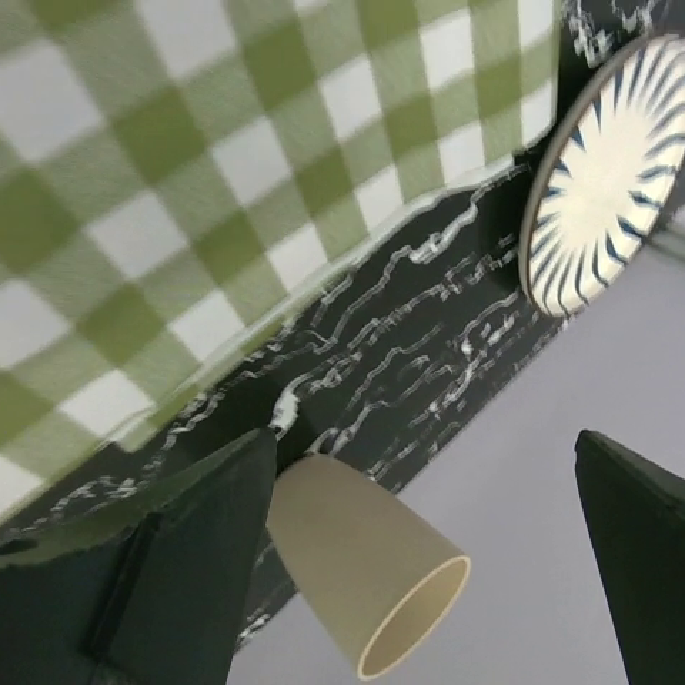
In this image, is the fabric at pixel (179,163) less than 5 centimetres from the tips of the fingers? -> no
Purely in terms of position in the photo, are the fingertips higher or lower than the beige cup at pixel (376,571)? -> higher
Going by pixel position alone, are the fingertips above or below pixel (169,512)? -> above
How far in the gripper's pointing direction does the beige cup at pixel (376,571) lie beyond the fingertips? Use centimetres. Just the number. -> 1.0
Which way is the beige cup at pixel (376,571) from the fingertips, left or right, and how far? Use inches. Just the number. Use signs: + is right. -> -0.8
